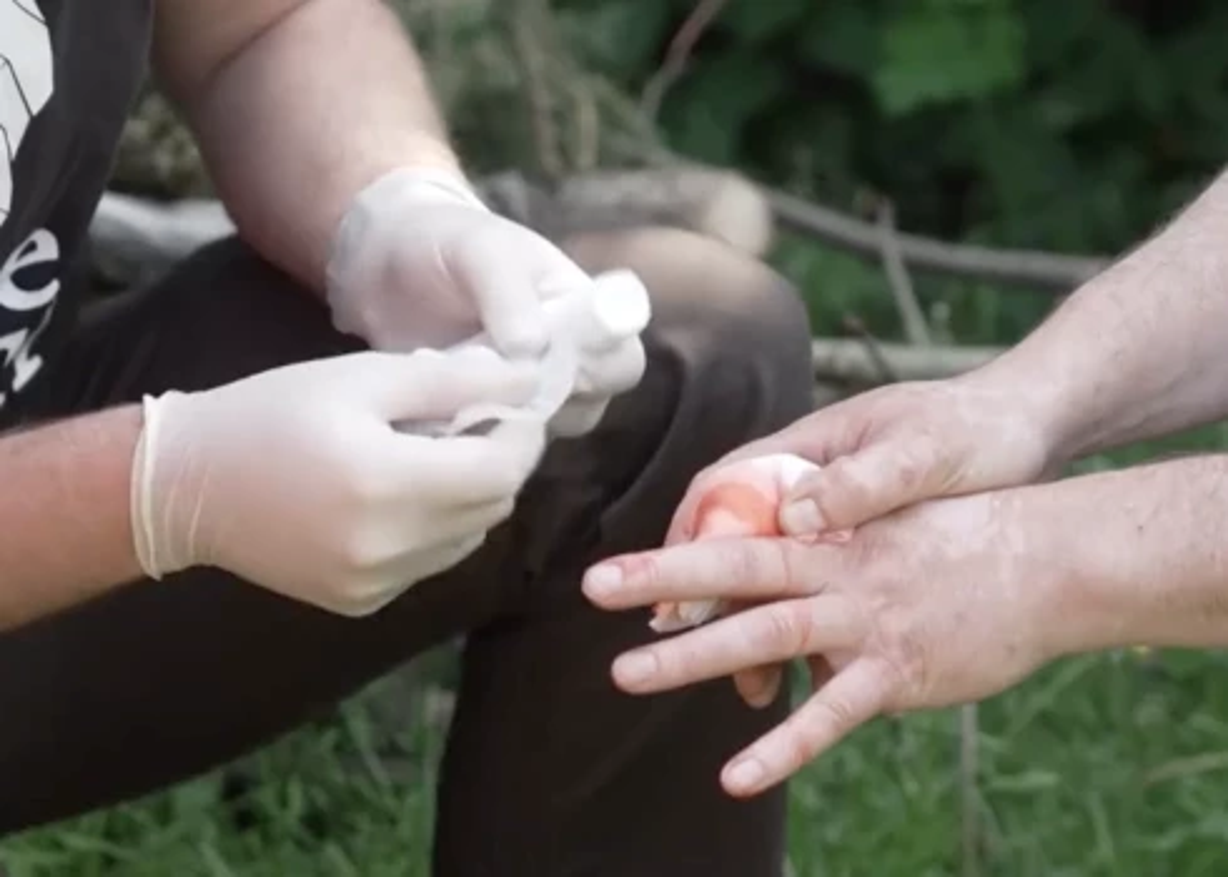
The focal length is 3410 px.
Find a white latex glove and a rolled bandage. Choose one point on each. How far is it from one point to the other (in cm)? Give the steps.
White latex glove: at (334, 474), depth ≈ 135.5 cm
Rolled bandage: at (565, 349), depth ≈ 142.9 cm
Offset across the image ≈ 10.4 cm
Depth offset = 142.9 − 135.5 = 7.4 cm
Total distance = √(offset across the image² + depth offset²) = √(10.4² + 7.4²) = 12.8 cm
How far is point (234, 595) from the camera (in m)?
1.507
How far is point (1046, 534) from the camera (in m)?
1.383
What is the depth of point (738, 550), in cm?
136.4
